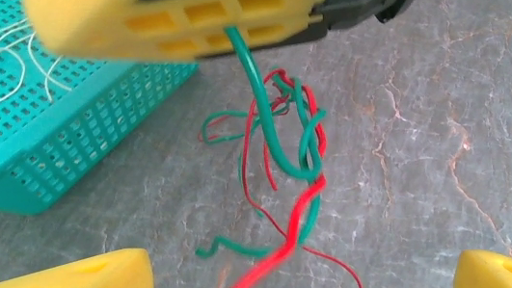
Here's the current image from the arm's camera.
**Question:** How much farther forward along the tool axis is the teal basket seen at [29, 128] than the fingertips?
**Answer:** about 0.113 m

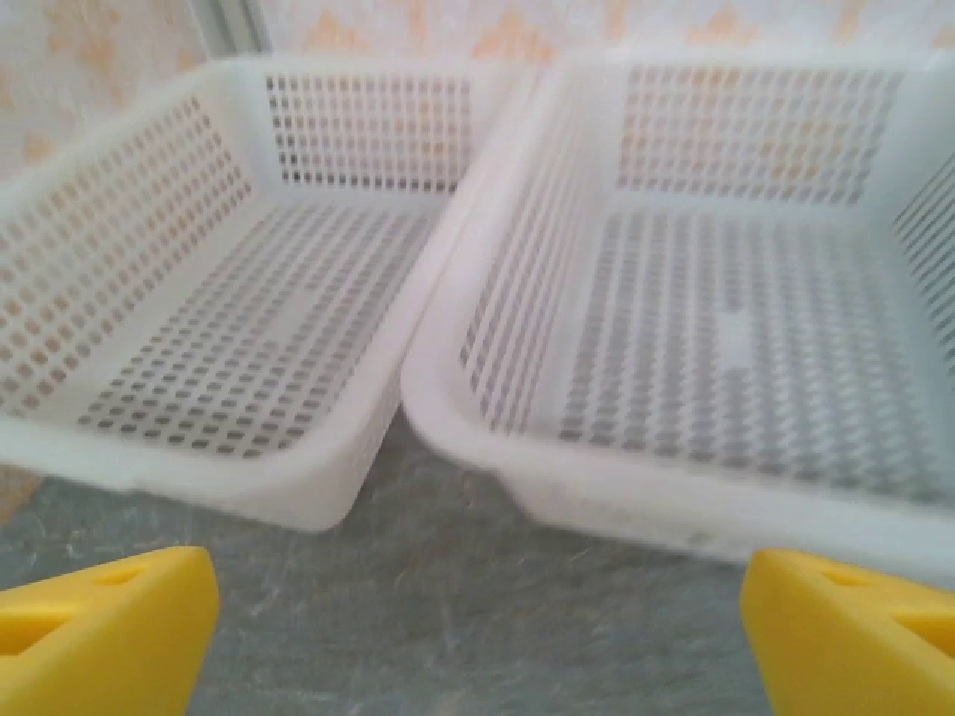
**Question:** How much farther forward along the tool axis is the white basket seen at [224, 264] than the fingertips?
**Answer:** about 0.342 m

